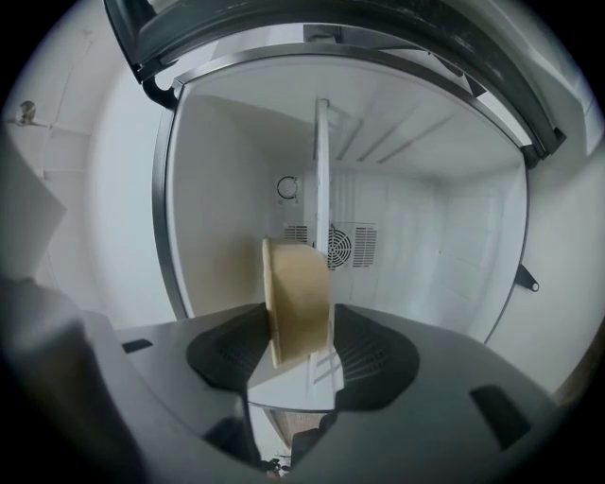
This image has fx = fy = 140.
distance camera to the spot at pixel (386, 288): 298mm
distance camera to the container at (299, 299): 94mm
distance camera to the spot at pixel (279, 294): 91mm
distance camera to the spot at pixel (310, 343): 96mm
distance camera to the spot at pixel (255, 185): 216mm
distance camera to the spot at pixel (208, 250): 128mm
